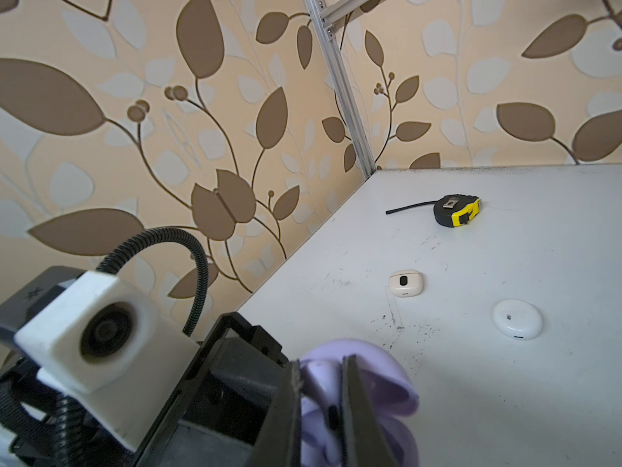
**Question:** What is the direct line distance between the cream charging case at <406, 283> and the white round charging case at <517, 320> in centimeters? Tell me briefly.
**Answer:** Just about 14.7 centimeters.

**Question:** Ranking the cream charging case at <406, 283> and the spot at pixel <570, 352> by distance from the camera, which comes out farther? Answer in a sentence.
**Answer:** The cream charging case at <406, 283> sits farther back.

**Question:** In three-dimensional space, how far apart are the spot at pixel <25, 68> and the tape measure at <457, 211> in centimeters? Answer in a sentence.
**Answer:** They're about 72.4 centimeters apart.

**Question:** From where this photo was taken, how far away is the white round charging case at <517, 320> in centimeters? Tell me briefly.
**Answer:** 31.8 centimeters, roughly.

**Question:** the depth at the spot at pixel <555, 74> in centimeters? Answer in a sentence.
**Answer:** The spot at pixel <555, 74> sits about 45.5 centimeters away.

**Question:** Is the tape measure at <457, 211> at less than 80 centimeters from the camera?
**Answer:** yes

